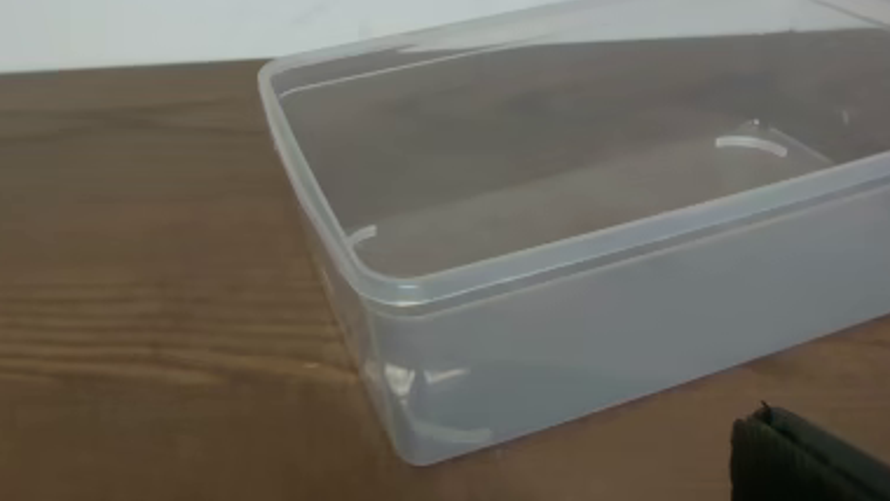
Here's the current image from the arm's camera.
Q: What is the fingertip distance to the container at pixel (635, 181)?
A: About 36.9 cm
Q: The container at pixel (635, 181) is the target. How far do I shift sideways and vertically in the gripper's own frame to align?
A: 15.4 cm to the right, 11.7 cm down
